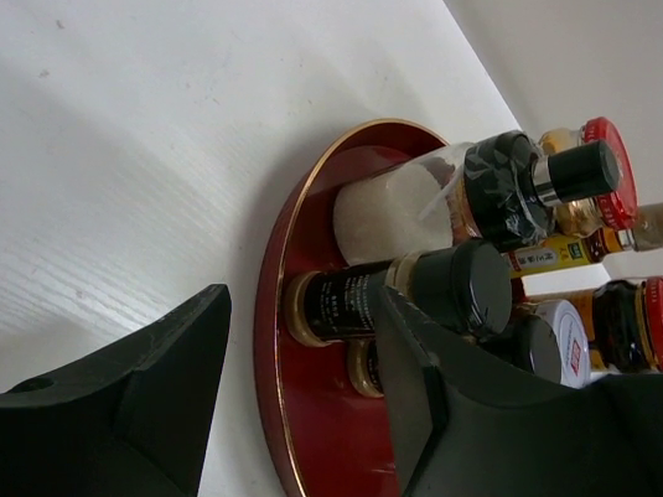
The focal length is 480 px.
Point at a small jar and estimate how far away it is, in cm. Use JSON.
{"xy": [631, 319], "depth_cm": 30.1}
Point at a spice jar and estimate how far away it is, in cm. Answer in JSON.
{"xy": [493, 191], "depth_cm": 22.0}
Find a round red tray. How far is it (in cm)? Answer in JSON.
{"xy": [329, 436], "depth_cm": 25.6}
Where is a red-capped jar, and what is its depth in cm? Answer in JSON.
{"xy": [615, 210], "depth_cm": 25.3}
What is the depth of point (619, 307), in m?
0.308
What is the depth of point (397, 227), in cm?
25.6
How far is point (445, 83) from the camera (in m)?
0.452
